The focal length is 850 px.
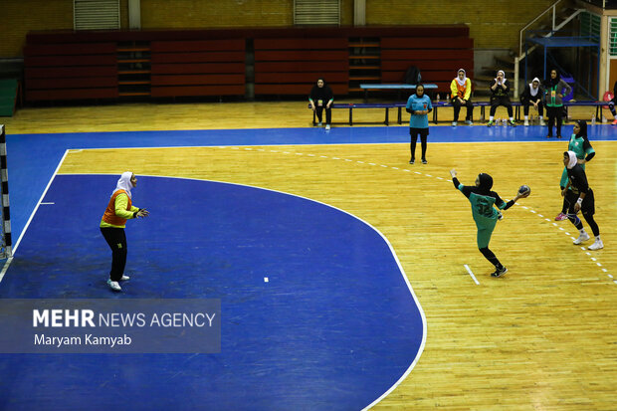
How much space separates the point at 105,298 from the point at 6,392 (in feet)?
9.49

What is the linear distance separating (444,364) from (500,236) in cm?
543

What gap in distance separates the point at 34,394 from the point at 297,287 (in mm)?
4323

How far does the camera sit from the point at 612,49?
29312 millimetres

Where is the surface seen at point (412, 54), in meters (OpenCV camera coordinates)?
(3.82, -5.56, 31.34)

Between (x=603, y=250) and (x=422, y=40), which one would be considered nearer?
(x=603, y=250)

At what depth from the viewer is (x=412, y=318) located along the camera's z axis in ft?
36.9

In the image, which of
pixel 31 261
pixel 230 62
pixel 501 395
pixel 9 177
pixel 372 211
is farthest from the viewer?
pixel 230 62

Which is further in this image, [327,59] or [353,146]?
[327,59]

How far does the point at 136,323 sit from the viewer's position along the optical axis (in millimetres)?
11258

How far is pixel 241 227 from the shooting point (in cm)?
1540

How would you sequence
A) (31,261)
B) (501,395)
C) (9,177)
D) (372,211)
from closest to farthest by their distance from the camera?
(501,395) < (31,261) < (372,211) < (9,177)

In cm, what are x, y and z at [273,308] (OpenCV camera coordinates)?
(-48, 140, 1165)

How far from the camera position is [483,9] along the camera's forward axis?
32312 mm

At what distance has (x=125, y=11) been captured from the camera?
104 ft

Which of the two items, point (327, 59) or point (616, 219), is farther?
point (327, 59)

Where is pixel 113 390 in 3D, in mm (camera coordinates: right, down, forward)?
(-2136, 2032, 9359)

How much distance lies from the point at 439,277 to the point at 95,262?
17.8ft

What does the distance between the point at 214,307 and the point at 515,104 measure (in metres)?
16.6

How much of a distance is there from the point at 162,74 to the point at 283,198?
15.3 meters

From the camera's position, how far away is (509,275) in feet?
42.3

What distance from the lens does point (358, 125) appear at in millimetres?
26016

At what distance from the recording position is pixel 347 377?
9.62 m
